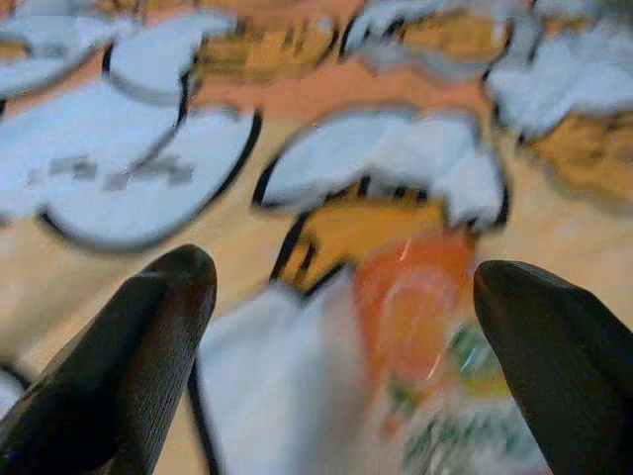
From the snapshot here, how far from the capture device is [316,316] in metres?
0.157

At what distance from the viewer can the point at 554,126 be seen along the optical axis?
248 mm

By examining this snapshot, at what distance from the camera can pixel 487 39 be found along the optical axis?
33.5 cm

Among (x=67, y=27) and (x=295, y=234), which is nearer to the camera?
(x=295, y=234)

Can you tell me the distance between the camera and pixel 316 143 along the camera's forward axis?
0.237m

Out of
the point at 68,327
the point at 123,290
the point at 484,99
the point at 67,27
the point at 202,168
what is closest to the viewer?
the point at 123,290

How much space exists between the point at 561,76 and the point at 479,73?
5.8 centimetres

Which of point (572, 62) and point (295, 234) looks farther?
point (572, 62)

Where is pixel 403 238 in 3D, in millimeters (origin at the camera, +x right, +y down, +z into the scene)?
(41, 2, 183)

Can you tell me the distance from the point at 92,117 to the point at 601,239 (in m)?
0.309

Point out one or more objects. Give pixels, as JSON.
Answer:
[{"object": "small clear bottle", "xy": [419, 311]}]

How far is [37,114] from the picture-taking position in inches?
10.97

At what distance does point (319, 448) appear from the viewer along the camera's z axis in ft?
0.417

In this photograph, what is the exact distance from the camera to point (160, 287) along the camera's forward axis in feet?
0.246

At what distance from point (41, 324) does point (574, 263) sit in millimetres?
225

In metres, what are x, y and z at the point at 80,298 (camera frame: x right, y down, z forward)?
(-0.098, 0.027, 0.168)

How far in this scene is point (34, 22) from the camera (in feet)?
1.347

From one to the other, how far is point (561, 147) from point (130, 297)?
0.813 feet
